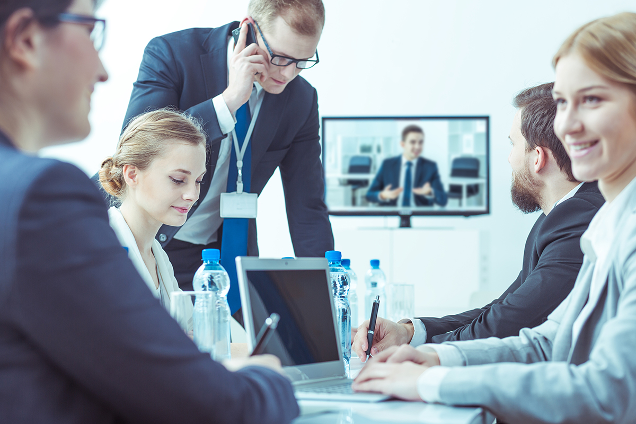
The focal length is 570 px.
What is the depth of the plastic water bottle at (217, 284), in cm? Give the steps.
Edge pixels: (206, 248), (220, 360)
Physical span ≈ 28.4 cm
Span in the image = sqrt((220 - 206)^2 + (360 - 248)^2) = 113 px
Distance from the camera = focal length * physical span / span in the image = 570 * 28.4 / 113 = 143.3 cm
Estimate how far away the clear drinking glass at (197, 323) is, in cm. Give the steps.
Edge pixels: (212, 291), (212, 358)
Physical span ≈ 14.3 cm
Span in the image = 358 - 291 = 67 px
Distance from the camera = focal length * physical span / span in the image = 570 * 14.3 / 67 = 121.7 cm
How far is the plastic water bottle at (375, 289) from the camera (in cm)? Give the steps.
Edge pixels: (378, 259), (378, 315)
Physical span ≈ 29.0 cm
Span in the image = 315 - 259 = 56 px
Distance from the camera = focal length * physical span / span in the image = 570 * 29.0 / 56 = 295.2 cm
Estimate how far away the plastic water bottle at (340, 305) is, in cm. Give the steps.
Edge pixels: (326, 251), (348, 377)
Physical span ≈ 37.0 cm
Span in the image = sqrt((348 - 326)^2 + (377 - 251)^2) = 128 px
Distance from the camera = focal length * physical span / span in the image = 570 * 37.0 / 128 = 164.8 cm
